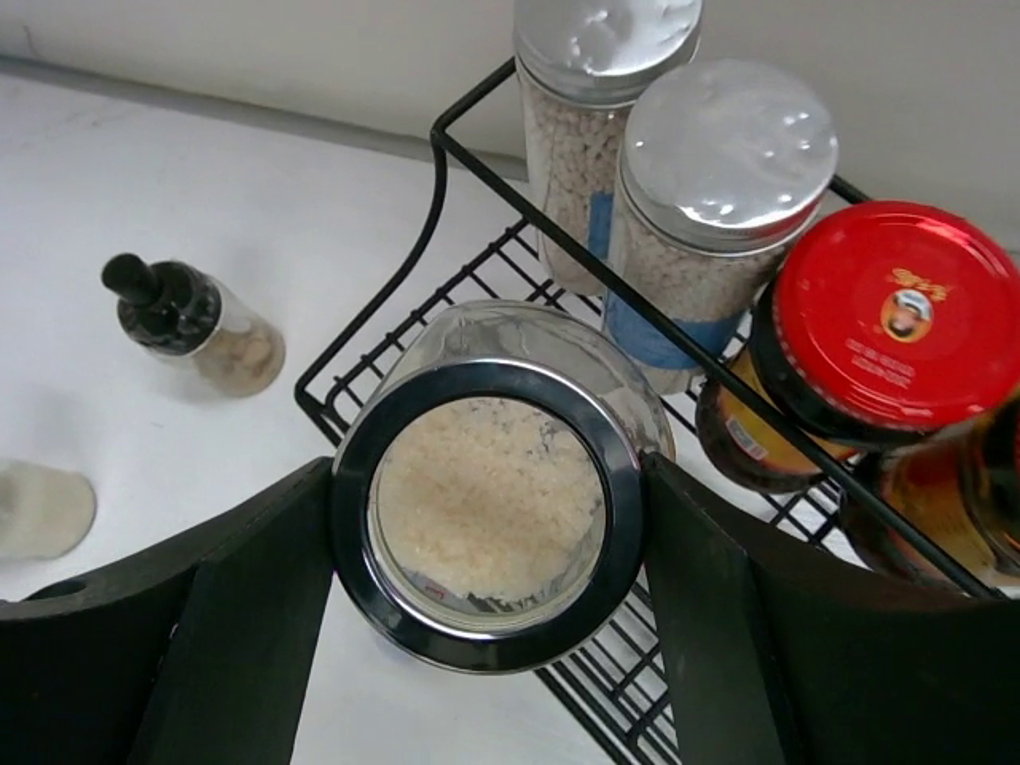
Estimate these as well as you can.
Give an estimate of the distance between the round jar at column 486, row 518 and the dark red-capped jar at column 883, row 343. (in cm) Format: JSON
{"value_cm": 11.4}
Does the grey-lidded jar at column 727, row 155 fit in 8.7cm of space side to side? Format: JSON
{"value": true}
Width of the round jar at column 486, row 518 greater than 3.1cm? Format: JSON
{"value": true}
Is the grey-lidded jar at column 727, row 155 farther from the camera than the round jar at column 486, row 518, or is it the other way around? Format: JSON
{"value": "grey-lidded jar"}
